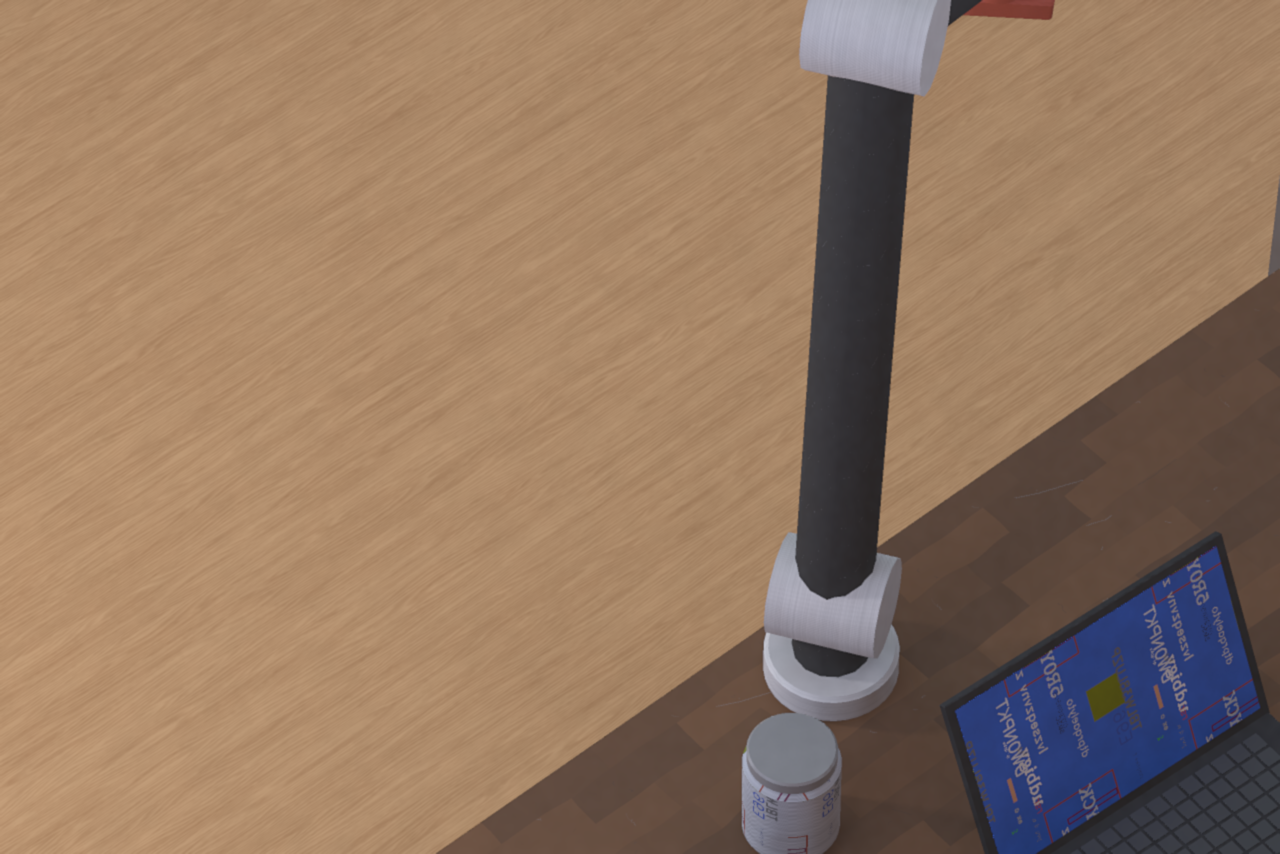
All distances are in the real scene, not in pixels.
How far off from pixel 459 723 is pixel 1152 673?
3.939 feet

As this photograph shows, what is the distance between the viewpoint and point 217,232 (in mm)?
6281

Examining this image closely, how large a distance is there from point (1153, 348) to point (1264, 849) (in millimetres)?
1421

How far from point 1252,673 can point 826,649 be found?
1.255 feet

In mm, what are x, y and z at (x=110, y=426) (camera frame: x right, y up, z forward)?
(-592, 1, 6096)

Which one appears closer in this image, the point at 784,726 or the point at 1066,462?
the point at 784,726

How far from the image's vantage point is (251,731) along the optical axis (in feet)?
19.10

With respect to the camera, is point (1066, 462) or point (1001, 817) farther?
point (1066, 462)

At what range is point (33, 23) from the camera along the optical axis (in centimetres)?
649.8

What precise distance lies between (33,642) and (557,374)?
2.223 ft

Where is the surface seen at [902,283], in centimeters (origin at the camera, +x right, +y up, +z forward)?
(29.9, 16.4, 622.0)

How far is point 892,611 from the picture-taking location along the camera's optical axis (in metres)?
4.90

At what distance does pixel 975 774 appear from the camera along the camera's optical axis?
15.543 feet

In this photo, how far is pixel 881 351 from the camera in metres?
4.64

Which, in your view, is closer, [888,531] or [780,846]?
[780,846]

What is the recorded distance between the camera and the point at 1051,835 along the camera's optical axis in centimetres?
480.5

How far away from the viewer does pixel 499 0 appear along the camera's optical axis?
6.51 m
